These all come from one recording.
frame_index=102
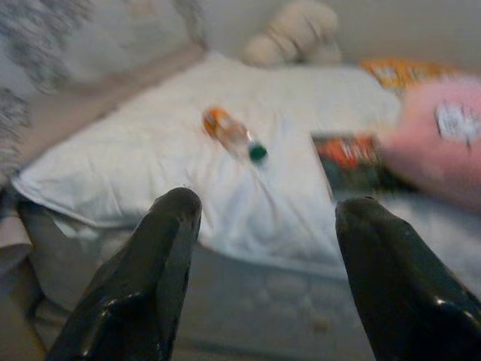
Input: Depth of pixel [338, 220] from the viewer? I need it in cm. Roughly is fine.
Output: 10 cm.
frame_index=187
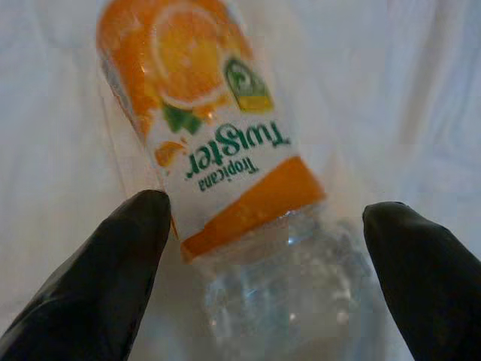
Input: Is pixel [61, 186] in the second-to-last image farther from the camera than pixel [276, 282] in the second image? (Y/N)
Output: Y.
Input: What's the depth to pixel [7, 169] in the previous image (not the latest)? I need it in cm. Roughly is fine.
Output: 48 cm.
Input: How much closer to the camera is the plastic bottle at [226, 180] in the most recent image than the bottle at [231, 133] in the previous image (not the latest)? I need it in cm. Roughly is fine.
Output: 49 cm.
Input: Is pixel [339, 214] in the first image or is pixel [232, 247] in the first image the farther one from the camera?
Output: Pixel [232, 247] in the first image.
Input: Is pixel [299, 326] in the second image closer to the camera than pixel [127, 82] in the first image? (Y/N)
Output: Y.
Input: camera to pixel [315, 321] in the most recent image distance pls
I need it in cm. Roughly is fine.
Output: 11 cm.
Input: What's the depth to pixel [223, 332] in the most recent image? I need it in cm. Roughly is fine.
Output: 11 cm.
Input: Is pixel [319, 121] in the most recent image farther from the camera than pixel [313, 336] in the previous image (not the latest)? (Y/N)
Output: N.
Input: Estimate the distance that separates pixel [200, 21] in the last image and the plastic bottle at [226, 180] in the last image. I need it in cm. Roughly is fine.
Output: 6 cm.
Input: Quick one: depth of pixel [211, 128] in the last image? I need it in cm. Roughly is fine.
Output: 10 cm.
